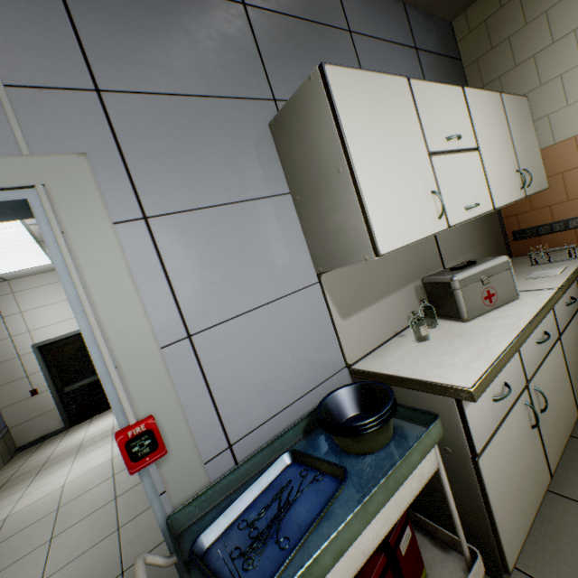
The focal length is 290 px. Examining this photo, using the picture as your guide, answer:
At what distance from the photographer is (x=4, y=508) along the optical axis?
337 cm

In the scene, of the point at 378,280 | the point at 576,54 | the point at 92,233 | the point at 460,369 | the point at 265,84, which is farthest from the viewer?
the point at 576,54

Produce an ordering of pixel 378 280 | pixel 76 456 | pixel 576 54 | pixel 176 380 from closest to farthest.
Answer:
pixel 176 380
pixel 378 280
pixel 576 54
pixel 76 456

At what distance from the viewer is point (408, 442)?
1079 millimetres

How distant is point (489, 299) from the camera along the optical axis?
170 cm

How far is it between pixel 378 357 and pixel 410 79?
1.45 meters

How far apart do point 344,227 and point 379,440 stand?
865 mm

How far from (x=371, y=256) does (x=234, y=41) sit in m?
1.25

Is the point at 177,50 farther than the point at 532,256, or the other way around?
the point at 532,256

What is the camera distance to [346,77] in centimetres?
120

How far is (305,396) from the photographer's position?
1425mm

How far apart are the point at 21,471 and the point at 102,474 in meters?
2.91

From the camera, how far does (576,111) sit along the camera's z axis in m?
2.32

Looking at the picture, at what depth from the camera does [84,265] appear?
3.20 ft

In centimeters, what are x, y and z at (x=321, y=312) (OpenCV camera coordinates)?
(18, 12, 154)

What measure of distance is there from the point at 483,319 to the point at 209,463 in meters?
1.59

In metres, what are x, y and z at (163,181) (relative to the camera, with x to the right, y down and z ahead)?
(-0.50, -0.44, 1.17)

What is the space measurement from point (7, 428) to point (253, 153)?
898cm

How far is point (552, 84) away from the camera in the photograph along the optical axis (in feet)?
7.82

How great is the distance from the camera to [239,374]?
1.25 m

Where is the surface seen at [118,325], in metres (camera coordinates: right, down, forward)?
(-0.60, 0.13, 1.01)

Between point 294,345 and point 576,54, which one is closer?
point 294,345

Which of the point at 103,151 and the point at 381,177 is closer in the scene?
the point at 103,151
